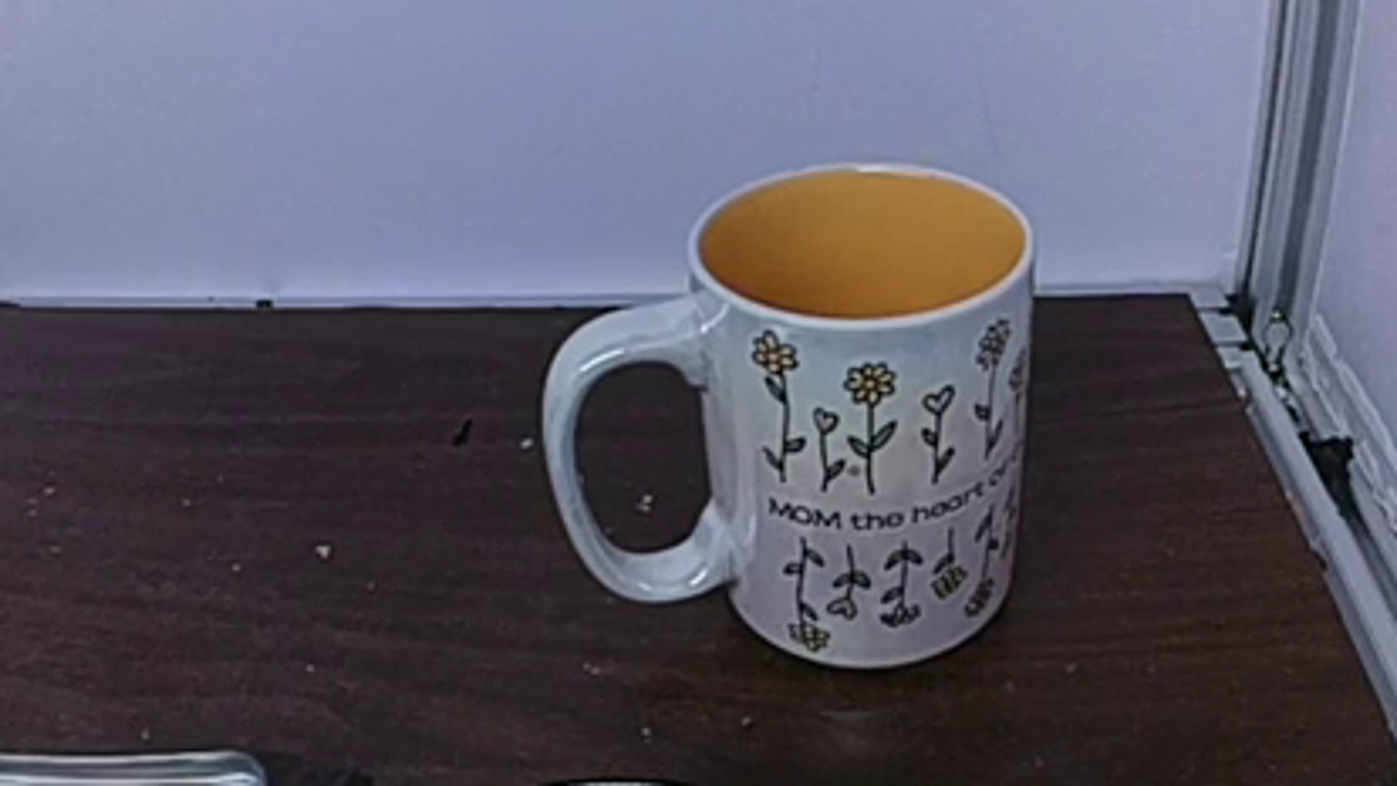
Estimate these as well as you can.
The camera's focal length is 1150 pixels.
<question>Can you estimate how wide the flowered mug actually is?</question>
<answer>11.8 centimeters</answer>
